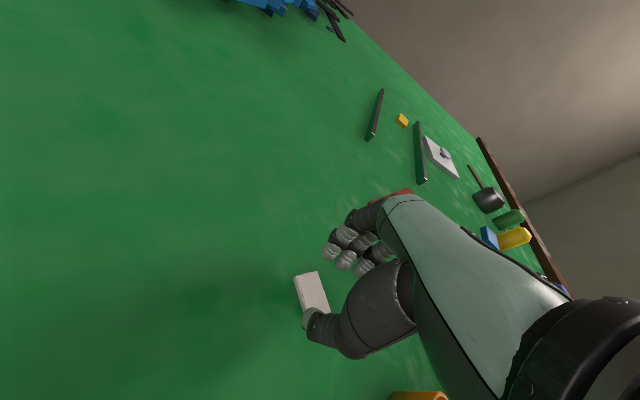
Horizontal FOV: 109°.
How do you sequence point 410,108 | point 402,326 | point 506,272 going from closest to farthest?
point 506,272, point 402,326, point 410,108

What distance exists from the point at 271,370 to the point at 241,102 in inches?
11.81

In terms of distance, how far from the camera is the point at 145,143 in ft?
0.670

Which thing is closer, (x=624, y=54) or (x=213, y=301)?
(x=213, y=301)

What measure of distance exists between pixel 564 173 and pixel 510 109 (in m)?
0.931

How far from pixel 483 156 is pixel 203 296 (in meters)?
1.417

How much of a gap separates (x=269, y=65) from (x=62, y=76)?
28.5 cm

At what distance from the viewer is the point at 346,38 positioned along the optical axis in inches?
34.21

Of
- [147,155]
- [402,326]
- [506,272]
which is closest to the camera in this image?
[506,272]

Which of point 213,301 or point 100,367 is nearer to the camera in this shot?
point 100,367

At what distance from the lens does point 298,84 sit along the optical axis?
0.436 meters

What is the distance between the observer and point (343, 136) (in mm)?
426

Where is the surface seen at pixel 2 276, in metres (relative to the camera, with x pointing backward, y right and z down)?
(-0.121, -0.166, 0.040)

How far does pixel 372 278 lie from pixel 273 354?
124 mm

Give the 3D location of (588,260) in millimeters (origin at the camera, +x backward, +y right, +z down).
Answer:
(-1890, 2189, 493)

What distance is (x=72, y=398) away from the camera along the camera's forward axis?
113mm

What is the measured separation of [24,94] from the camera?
0.172 m

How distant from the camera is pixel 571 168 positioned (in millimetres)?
2267

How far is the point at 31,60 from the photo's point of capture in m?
0.187

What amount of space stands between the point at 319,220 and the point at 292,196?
43 mm

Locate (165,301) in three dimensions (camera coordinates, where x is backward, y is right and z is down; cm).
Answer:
(-15.4, -10.2, 6.7)

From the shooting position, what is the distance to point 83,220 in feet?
0.499

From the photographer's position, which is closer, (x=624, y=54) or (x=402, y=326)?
(x=402, y=326)
